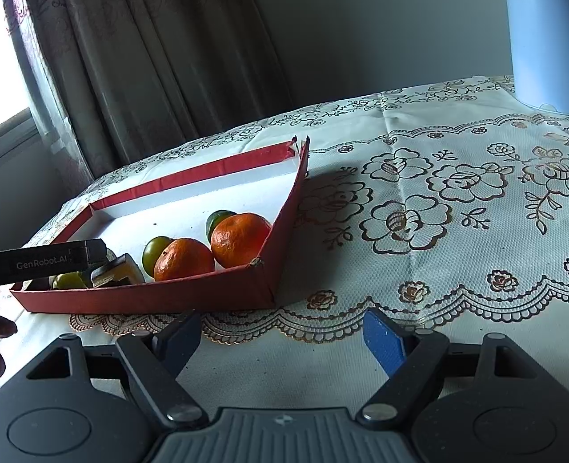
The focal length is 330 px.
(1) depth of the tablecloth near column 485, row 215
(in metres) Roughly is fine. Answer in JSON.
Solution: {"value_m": 0.20}
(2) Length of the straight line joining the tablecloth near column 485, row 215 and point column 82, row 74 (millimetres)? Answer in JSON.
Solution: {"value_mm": 918}
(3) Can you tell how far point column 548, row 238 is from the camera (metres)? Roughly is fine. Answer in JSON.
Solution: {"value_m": 0.16}
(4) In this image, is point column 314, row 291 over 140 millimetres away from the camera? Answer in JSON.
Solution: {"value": true}
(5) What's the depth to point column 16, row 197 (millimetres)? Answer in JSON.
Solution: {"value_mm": 737}
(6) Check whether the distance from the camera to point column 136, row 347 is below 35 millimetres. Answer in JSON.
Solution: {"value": false}
